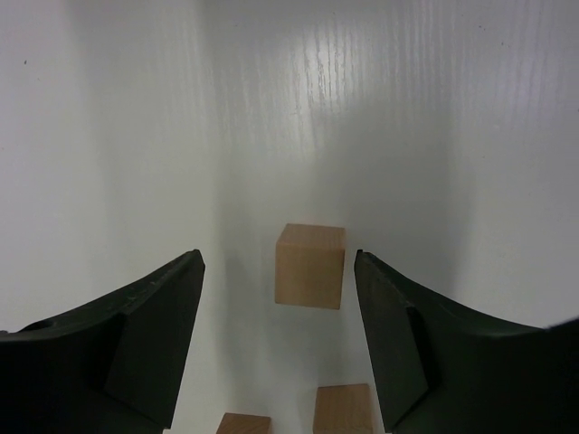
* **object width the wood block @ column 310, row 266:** 1.2 inches
